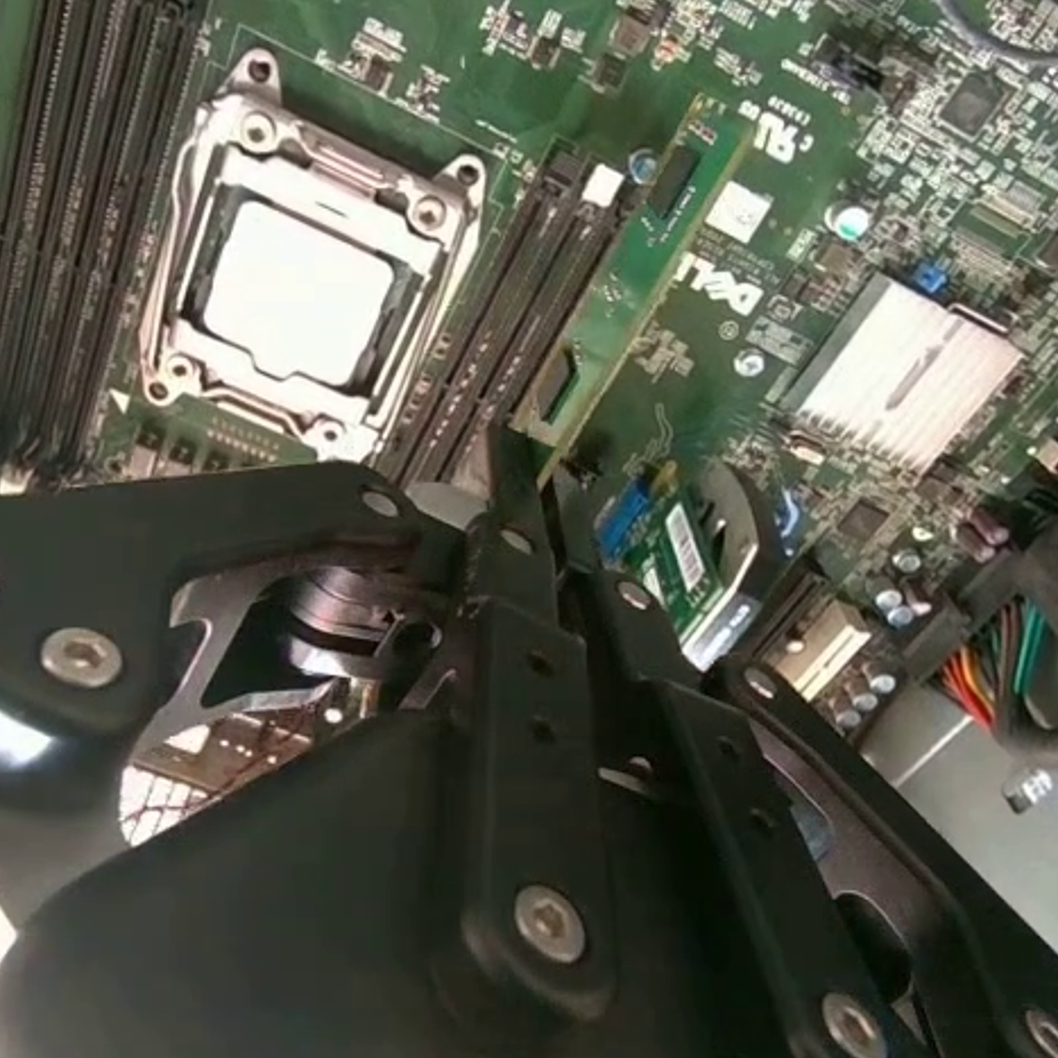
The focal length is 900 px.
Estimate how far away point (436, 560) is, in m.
0.130
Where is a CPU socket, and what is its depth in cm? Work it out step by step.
Location: (316, 259)
Endpoints: (173, 209), (435, 333)
Size in pixels = sqrt((435 - 173)**2 + (333 - 209)**2) = 290 px
Actual size ~ 7.6 cm
Depth = focal length * actual size / size in pixels = 900 * 7.6 / 290 = 23.6 cm
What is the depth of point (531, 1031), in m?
0.061
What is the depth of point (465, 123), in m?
0.222
